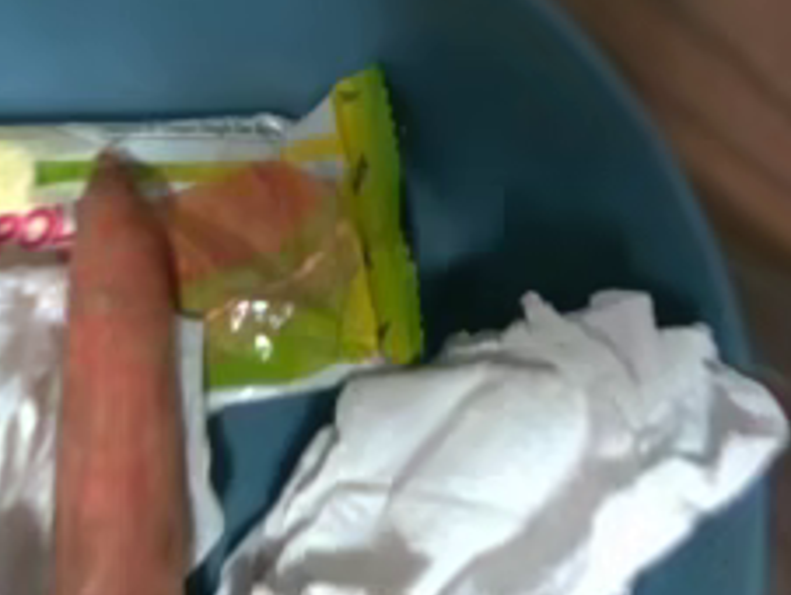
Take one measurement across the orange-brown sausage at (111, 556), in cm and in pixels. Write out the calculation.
Real size: about 2.0 cm
Opposite edges: (53, 559), (186, 553)
Size in the image = sqrt((186 - 53)^2 + (559 - 553)^2) = 133 px
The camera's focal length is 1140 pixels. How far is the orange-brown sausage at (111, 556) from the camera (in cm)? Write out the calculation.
Distance from the camera = focal length * real size / size in the image = 1140 * 2.0 / 133 = 17.1 cm
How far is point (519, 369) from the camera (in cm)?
19.1
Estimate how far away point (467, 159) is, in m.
0.20
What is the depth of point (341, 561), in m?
0.19
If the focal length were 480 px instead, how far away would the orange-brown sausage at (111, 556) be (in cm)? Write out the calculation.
Distance from the camera = focal length * real size / size in the image = 480 * 2.0 / 133 = 7.2 cm
